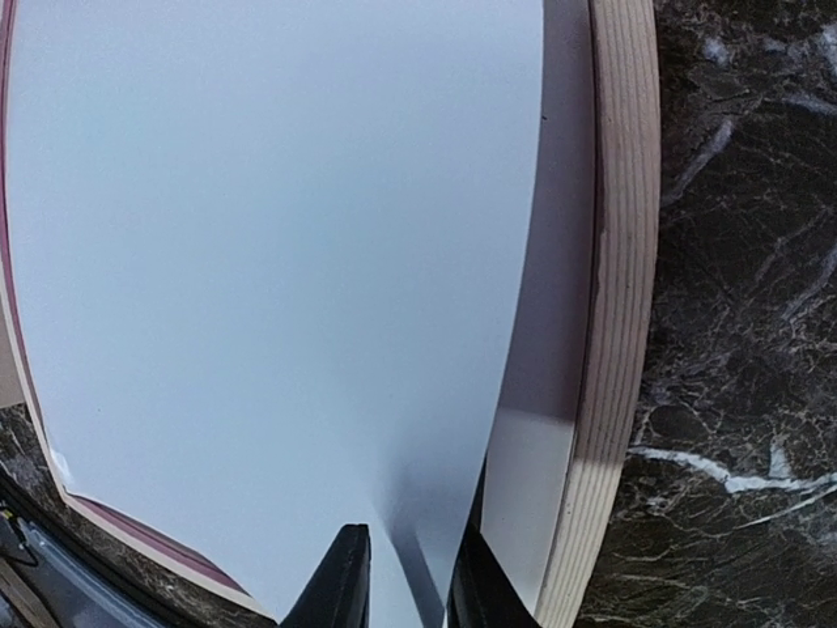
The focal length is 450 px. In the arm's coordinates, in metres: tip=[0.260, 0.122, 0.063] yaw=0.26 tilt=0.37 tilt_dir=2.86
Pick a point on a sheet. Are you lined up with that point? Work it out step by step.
Sheet: pixel (262, 262)
Going straight down, the gripper lands at: (454, 446)
Error right in the image ≈ -0.065 m
Error up in the image ≈ 0.055 m
Image right, in the arm's axes = (cos(yaw), sin(yaw)) = (cos(0.26), sin(0.26)) = (0.966, 0.257)
Image up, in the arm's axes = (-sin(yaw), cos(yaw)) = (-0.257, 0.966)
Move = error right × image right + error up × image up = -0.065 × (0.966, 0.257) + 0.055 × (-0.257, 0.966) = (-0.077, 0.036) m
Goal = tip + move = (0.260, 0.122) + (-0.077, 0.036) = (0.183, 0.158) m
Length of the move = √((-0.077)² + 0.036²) = 0.085 m
Lined up (within 0.02 m)? 0.085 ≥ 0.02, so no
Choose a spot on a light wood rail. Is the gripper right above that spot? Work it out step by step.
Light wood rail: pixel (623, 262)
Going straight down, the gripper lands at: (454, 446)
Error right in the image ≈ 0.042 m
Error up in the image ≈ 0.061 m
Image right, in the arm's axes = (cos(yaw), sin(yaw)) = (cos(0.26), sin(0.26)) = (0.966, 0.257)
Image up, in the arm's axes = (-sin(yaw), cos(yaw)) = (-0.257, 0.966)
Move = error right × image right + error up × image up = 0.042 × (0.966, 0.257) + 0.061 × (-0.257, 0.966) = (0.025, 0.070) m
Goal = tip + move = (0.260, 0.122) + (0.025, 0.070) = (0.285, 0.192) m
Length of the move = √(0.025² + 0.070²) = 0.074 m
Lined up (within 0.02 m)? 0.074 ≥ 0.02, so no
